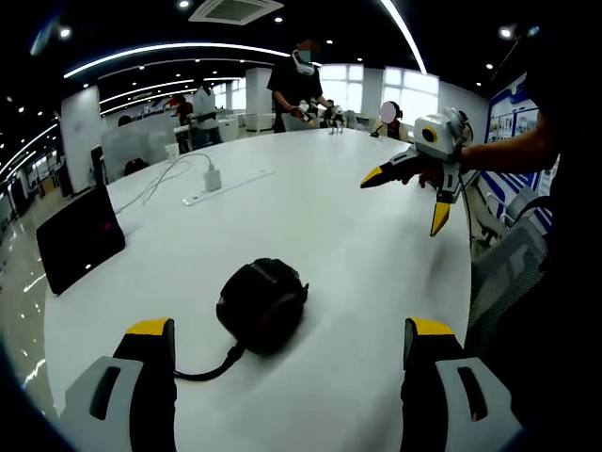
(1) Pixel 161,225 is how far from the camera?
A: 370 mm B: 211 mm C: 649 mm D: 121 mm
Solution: A
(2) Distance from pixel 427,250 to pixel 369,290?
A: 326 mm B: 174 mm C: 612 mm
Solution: B
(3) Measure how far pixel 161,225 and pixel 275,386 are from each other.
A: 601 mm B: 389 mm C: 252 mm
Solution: B
